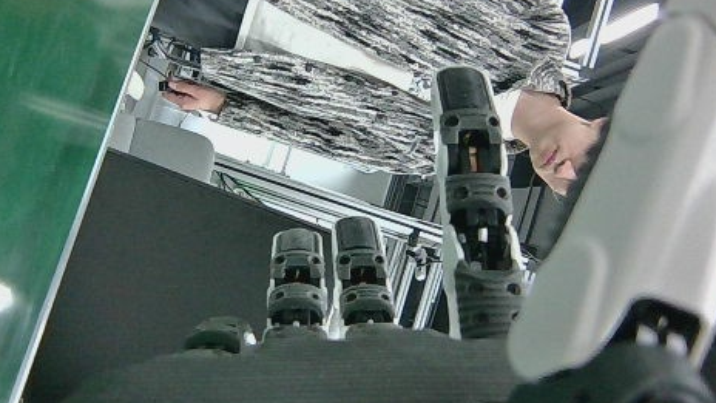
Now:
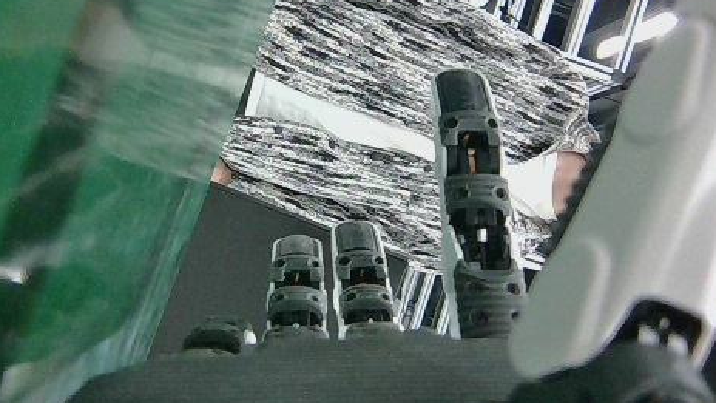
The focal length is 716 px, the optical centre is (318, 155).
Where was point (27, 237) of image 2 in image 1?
out of view
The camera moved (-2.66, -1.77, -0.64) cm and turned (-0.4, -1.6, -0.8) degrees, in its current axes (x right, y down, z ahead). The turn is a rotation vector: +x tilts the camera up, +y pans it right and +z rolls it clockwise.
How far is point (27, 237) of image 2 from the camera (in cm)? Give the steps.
In image 1: out of view, so can't triangulate
Estimated depth ≈ 9.9 cm
